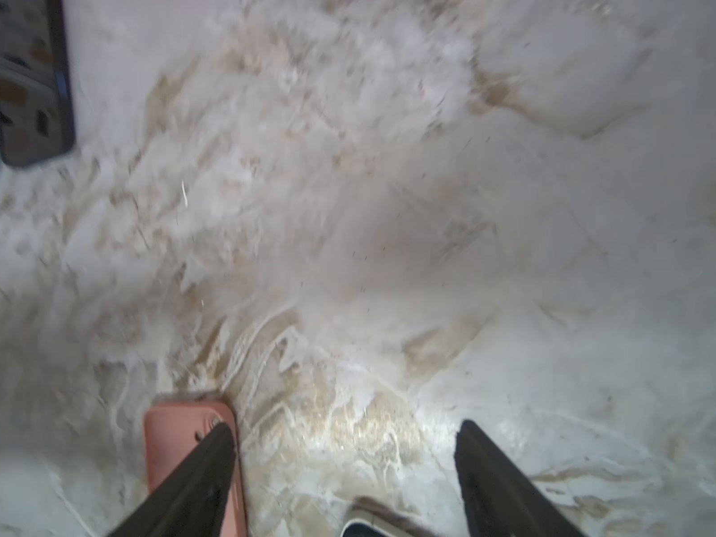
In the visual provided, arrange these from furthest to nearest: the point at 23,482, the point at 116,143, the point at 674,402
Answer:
1. the point at 23,482
2. the point at 116,143
3. the point at 674,402

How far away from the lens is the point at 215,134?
212mm

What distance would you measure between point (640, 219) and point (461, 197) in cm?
8.8

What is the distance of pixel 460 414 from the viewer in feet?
0.583

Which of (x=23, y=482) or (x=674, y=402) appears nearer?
(x=674, y=402)

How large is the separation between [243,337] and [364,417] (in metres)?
0.096

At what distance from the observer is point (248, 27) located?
207 mm

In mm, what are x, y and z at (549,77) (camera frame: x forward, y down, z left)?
(168, -98, -105)

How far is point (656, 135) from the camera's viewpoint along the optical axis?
159mm

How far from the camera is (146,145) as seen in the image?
22.5 centimetres

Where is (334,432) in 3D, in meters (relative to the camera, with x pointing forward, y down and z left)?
(0.193, 0.098, 0.015)

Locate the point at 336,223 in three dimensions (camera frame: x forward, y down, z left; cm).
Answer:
(19.3, -2.7, 1.4)

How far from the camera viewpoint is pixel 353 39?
7.54 inches

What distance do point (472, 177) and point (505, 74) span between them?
0.185 feet

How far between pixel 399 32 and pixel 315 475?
268 mm

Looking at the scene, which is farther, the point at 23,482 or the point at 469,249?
the point at 23,482

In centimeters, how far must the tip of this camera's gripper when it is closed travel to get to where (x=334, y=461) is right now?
11.9

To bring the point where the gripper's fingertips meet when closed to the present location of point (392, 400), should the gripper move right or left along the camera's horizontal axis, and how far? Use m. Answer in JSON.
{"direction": "right", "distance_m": 0.025}

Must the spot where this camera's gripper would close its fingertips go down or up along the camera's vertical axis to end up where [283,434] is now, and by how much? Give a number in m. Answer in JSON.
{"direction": "down", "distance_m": 0.054}

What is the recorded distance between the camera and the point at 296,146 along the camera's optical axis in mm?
199

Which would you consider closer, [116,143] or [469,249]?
[469,249]

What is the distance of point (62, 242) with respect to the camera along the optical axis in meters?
0.243

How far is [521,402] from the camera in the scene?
0.171 metres

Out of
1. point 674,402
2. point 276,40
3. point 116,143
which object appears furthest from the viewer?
point 116,143

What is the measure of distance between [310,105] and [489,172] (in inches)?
4.72

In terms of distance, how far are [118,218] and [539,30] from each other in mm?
308

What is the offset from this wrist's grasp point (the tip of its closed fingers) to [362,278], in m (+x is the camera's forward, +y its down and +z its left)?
(0.095, -0.044, -0.007)
